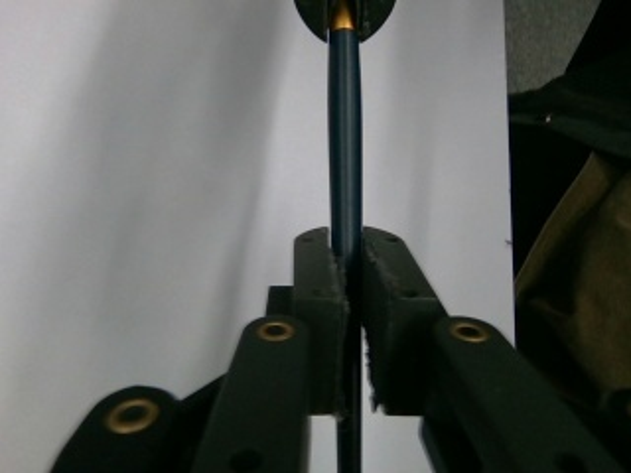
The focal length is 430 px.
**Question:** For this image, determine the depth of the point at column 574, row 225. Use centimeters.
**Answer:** 29.3 centimeters or so.

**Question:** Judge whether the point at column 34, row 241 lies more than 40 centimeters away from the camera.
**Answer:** No.

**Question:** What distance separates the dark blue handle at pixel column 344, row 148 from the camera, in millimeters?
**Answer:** The depth is 90 millimeters.

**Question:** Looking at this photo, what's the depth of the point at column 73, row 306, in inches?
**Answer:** About 6.8 inches from the camera.

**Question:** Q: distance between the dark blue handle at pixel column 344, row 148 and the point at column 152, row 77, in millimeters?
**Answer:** That's roughly 160 millimeters.

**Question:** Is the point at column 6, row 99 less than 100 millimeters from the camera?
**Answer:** No.

